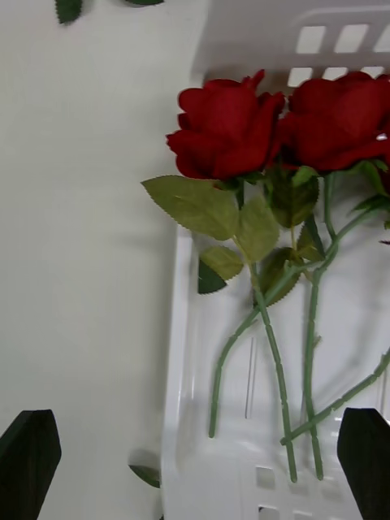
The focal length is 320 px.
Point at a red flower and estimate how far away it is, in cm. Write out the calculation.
Location: (321, 125)
Edge pixels: (329, 81), (343, 168)
Size in pixels = √((343 − 329)² + (168 − 81)²) = 88 px
True size ≈ 5.6 cm
Depth = focal length × true size / size in pixels = 320 × 5.6 / 88 = 20.4 cm
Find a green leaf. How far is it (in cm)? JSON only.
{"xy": [194, 205], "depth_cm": 20.9}
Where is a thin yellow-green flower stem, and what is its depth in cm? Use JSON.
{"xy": [336, 405], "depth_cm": 26.8}
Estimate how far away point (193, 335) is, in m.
0.282
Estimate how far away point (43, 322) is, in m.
0.319
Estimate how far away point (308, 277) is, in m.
0.266
